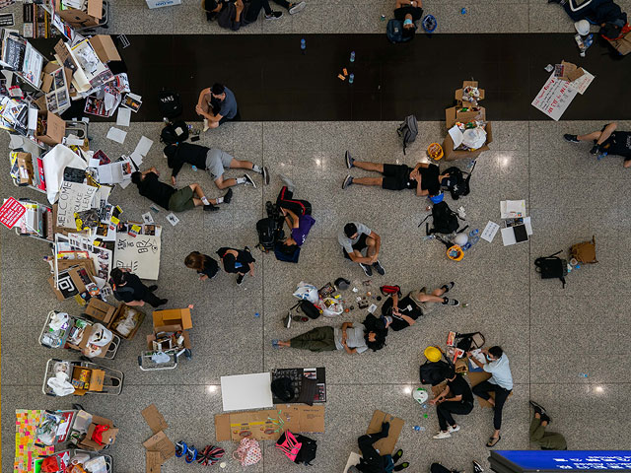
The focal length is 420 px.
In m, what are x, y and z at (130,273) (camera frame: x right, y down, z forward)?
(-2.30, 0.46, 5.27)

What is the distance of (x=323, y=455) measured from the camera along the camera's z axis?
577 centimetres

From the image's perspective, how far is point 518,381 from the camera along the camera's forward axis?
5.81 metres

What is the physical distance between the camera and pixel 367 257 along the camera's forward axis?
555 centimetres

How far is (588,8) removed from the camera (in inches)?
226

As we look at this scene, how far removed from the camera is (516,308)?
582 cm

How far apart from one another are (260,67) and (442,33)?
8.37 feet

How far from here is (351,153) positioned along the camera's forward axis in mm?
5836

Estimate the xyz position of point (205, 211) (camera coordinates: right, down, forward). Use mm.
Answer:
(-1499, -343, 5773)

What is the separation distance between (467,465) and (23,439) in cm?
584

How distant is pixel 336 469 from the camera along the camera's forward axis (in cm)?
577

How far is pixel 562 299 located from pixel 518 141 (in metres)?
2.26

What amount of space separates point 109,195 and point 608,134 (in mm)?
6756

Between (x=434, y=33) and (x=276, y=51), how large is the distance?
86.3 inches

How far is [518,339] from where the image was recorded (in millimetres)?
5812

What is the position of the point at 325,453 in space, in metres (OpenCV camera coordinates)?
(0.14, 2.96, 5.77)

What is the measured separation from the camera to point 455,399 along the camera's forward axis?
5.64 meters

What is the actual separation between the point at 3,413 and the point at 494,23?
8.62 meters
